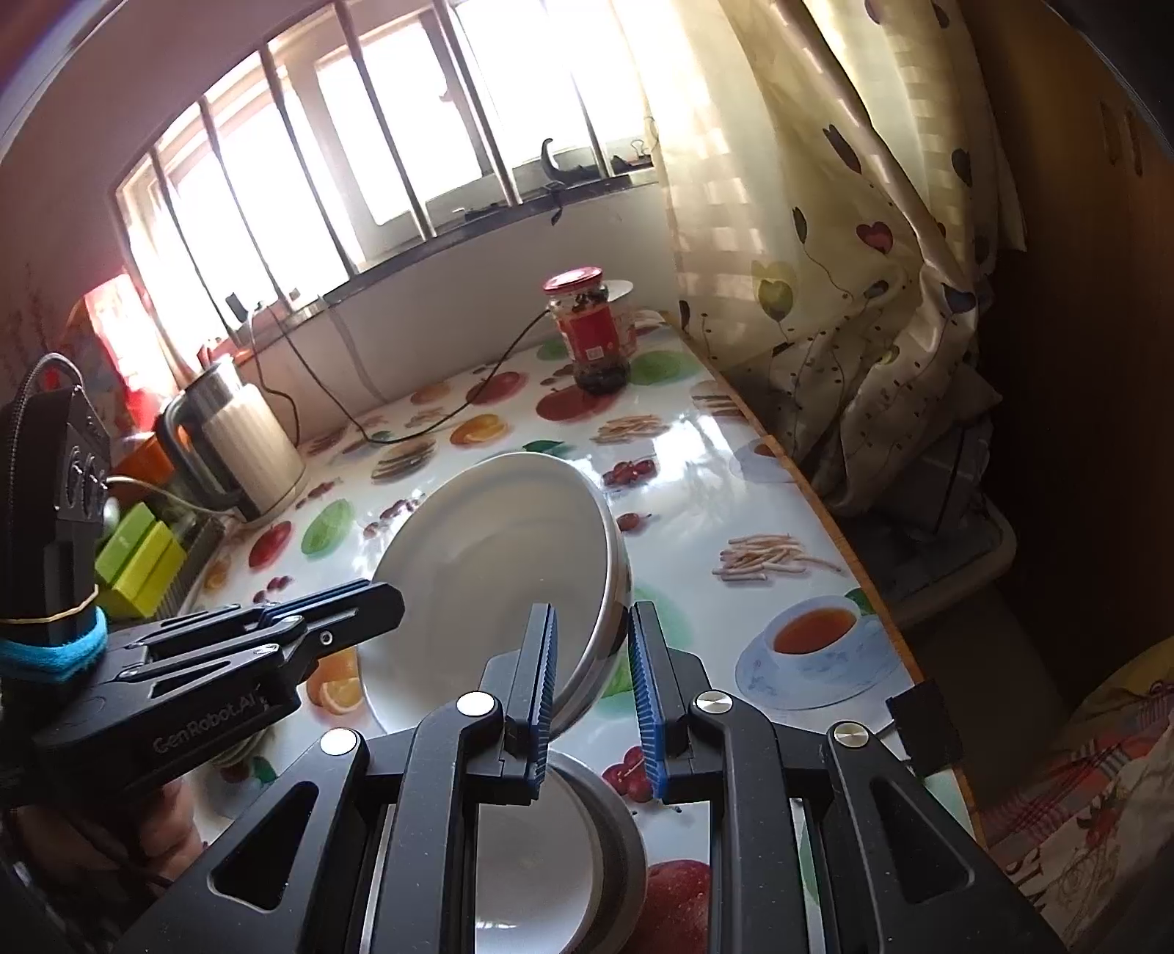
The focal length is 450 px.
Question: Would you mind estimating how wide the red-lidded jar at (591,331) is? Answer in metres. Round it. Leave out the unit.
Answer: 0.06

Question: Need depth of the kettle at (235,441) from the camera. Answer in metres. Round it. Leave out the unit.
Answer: 0.48

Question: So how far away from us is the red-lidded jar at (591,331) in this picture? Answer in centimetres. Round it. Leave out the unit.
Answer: 46

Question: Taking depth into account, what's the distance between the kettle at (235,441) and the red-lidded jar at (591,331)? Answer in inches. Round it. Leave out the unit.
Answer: 19

